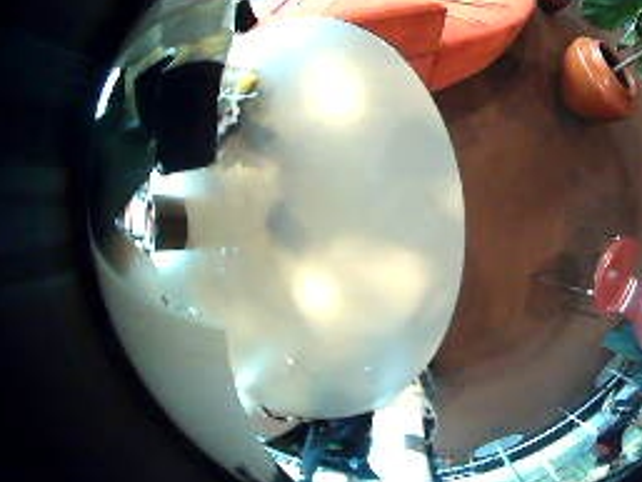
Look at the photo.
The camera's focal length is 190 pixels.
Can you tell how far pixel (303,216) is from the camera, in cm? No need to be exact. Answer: 28 centimetres
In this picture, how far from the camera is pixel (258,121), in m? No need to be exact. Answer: 0.31 metres
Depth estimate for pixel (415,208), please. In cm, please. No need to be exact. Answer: 21 centimetres
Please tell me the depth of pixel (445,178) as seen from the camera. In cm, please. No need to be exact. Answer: 19 centimetres
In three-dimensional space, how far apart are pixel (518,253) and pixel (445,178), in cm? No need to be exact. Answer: 103 centimetres
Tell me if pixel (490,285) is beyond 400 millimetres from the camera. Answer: yes
